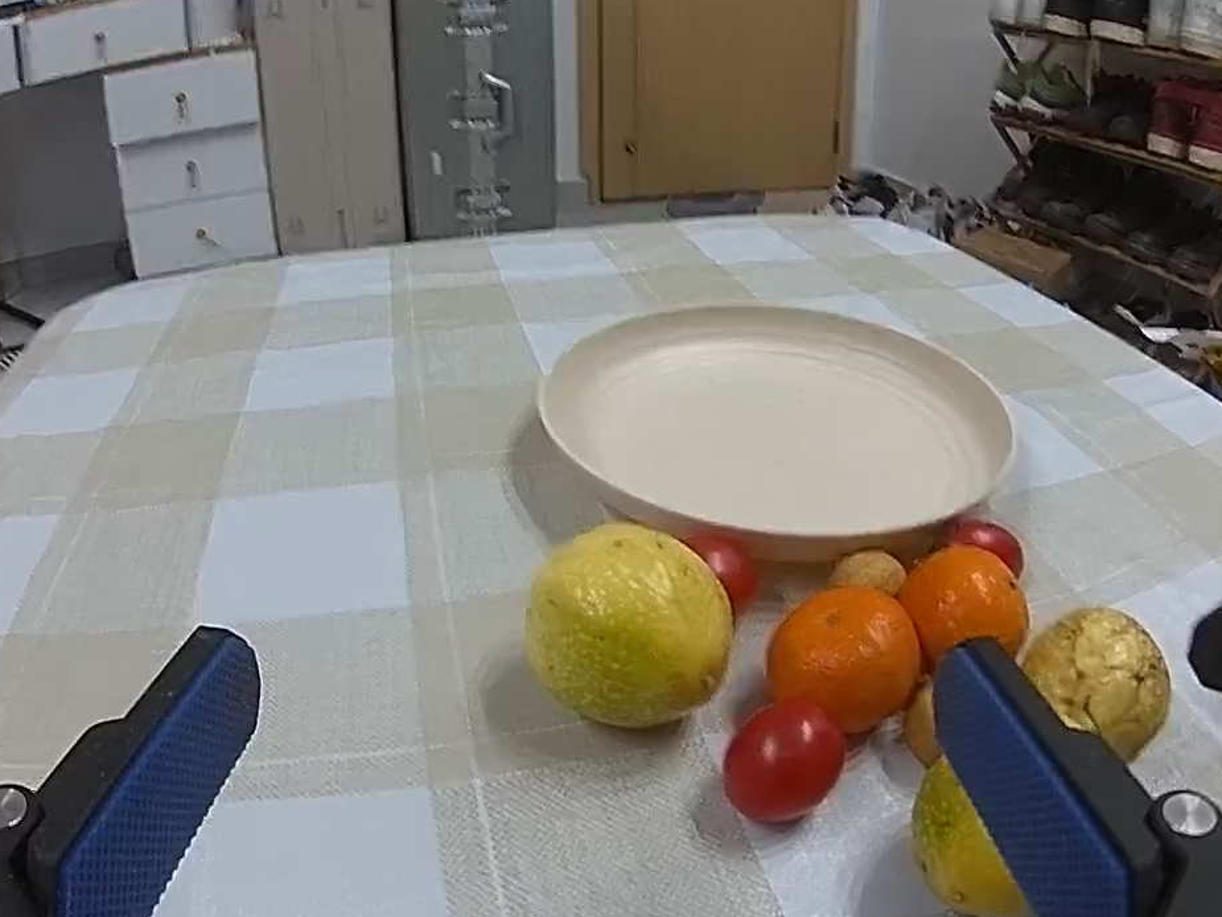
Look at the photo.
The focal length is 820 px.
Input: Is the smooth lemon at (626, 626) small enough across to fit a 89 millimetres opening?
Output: yes
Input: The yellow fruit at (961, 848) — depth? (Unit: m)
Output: approx. 0.14 metres
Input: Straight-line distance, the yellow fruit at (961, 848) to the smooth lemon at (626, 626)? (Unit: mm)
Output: approx. 93 millimetres
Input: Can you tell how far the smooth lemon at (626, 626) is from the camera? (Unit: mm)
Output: approx. 186 millimetres
